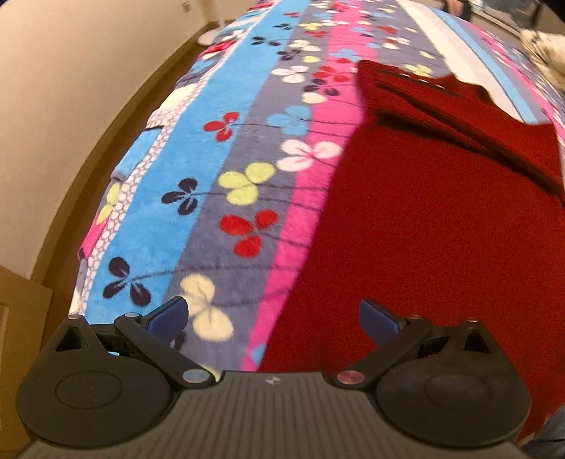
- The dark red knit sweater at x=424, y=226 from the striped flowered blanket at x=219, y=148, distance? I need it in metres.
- approx. 0.278 m
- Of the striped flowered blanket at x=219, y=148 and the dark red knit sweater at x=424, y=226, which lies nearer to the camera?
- the dark red knit sweater
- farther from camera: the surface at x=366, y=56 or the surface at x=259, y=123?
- the surface at x=366, y=56
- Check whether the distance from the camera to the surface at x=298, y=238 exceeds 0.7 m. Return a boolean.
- false
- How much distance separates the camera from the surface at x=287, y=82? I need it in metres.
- approx. 0.412 m
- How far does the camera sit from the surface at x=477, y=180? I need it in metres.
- approx. 0.287 m
